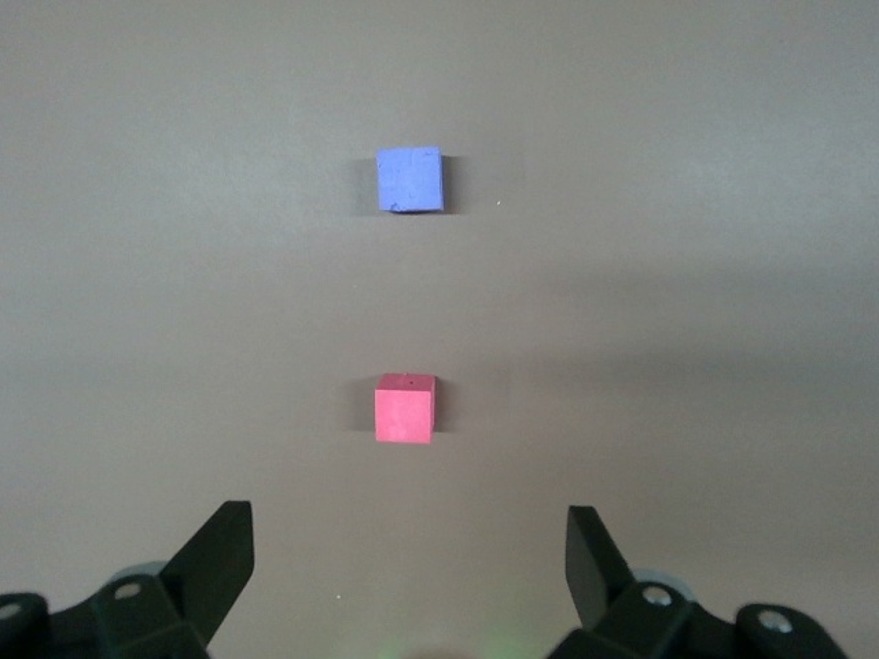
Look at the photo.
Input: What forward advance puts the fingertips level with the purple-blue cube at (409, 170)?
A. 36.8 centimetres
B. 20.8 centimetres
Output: A
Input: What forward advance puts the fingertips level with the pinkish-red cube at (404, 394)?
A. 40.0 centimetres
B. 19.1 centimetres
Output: A
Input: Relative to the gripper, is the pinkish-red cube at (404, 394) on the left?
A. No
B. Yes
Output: B
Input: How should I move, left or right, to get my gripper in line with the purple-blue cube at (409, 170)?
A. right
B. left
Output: B
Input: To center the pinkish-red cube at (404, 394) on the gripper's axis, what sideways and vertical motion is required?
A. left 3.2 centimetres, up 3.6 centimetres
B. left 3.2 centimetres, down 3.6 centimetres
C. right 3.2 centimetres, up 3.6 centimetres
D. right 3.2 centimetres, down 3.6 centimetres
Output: B
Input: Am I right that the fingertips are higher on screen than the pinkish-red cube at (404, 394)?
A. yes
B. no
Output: B
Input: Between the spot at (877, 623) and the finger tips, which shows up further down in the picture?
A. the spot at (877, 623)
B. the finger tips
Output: A
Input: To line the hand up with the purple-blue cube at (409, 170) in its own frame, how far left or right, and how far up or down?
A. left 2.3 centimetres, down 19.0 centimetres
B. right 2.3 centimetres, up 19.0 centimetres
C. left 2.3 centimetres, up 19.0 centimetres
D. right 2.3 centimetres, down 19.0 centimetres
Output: C
